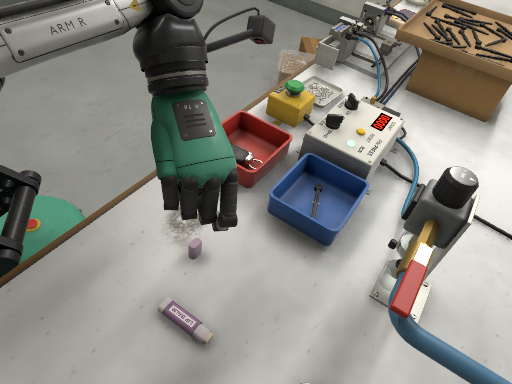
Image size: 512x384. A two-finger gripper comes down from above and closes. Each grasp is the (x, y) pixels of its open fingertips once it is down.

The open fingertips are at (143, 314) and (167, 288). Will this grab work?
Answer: No

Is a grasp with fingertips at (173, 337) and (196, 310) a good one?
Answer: Yes

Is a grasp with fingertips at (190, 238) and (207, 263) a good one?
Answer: Yes

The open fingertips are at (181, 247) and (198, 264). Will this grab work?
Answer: Yes

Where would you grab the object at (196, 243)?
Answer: [[185, 244], [205, 258]]

